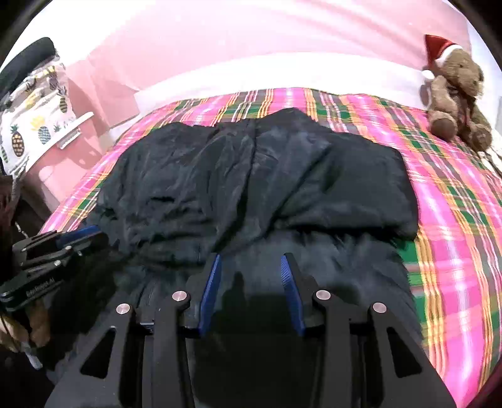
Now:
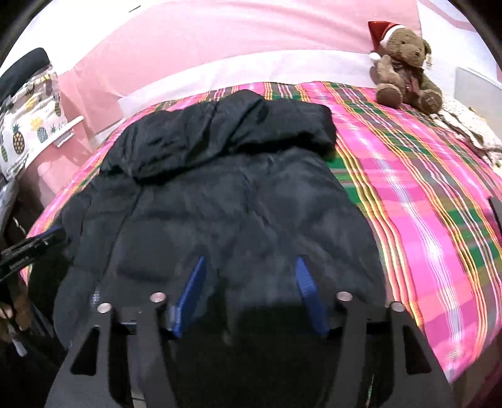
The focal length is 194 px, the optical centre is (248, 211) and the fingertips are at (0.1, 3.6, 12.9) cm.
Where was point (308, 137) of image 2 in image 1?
[393, 228]
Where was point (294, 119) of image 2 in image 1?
[375, 190]
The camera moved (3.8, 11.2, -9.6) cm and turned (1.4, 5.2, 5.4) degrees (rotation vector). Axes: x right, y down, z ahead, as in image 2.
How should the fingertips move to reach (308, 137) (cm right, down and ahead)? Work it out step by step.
In image 1: (393, 228)
Lens distortion: too large to triangulate
Depth by eye ≈ 26.0 cm
Right of the camera ≈ 8.8 cm
Down from the camera ≈ -10.8 cm
From the fingertips = (right, down, depth) − fingertips = (8.8, -10.8, 26.0) − (0.1, 3.6, 12.9) = (8.7, -14.4, 13.1) cm
Between the fingers? no
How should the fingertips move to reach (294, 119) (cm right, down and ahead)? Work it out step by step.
In image 1: (375, 190)
Lens distortion: too large to triangulate
Depth by eye ≈ 27.1 cm
Right of the camera ≈ 7.0 cm
Down from the camera ≈ -14.3 cm
From the fingertips = (right, down, depth) − fingertips = (7.0, -14.3, 27.1) − (0.1, 3.6, 12.9) = (6.9, -17.9, 14.2) cm
Between the fingers? no
